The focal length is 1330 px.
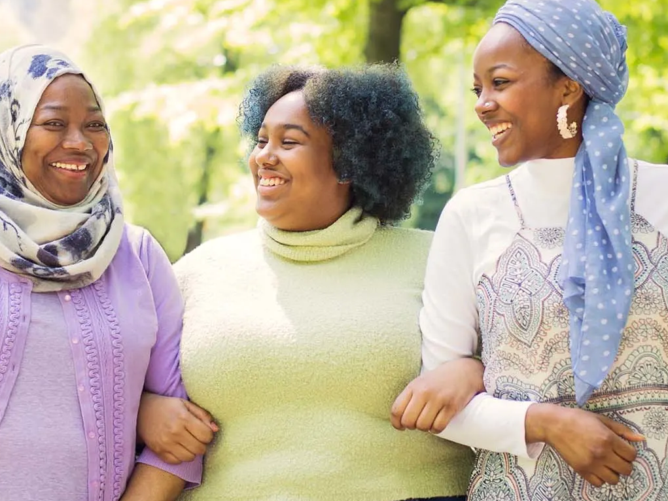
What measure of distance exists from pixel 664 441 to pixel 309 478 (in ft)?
2.60

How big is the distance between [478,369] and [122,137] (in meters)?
20.7

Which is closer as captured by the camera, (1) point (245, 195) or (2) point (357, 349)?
(2) point (357, 349)

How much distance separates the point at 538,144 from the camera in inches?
112

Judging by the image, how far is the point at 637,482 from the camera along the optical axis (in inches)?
109

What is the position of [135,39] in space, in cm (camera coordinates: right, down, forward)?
(-360, -384, 2393)

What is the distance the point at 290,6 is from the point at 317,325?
9.28 metres

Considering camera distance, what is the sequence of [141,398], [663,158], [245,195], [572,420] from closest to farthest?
[572,420] < [141,398] < [245,195] < [663,158]

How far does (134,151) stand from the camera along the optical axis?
23.1 m

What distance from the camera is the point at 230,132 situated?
2313 centimetres

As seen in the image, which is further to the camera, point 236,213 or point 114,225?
point 236,213

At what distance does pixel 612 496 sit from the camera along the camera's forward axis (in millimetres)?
2772

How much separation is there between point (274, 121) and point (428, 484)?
0.96 metres

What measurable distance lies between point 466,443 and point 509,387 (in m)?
0.17

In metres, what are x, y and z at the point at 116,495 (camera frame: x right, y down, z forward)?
(-0.51, 0.57, 3.05)

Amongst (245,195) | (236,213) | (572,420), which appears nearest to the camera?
(572,420)

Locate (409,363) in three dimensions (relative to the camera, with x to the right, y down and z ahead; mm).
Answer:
(175, 264, 3102)

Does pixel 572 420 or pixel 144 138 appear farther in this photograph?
pixel 144 138

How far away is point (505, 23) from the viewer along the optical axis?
282 centimetres

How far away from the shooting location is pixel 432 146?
3589mm

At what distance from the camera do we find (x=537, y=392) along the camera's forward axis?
277 centimetres

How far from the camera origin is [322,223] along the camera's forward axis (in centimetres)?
334

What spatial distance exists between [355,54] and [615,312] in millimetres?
11288
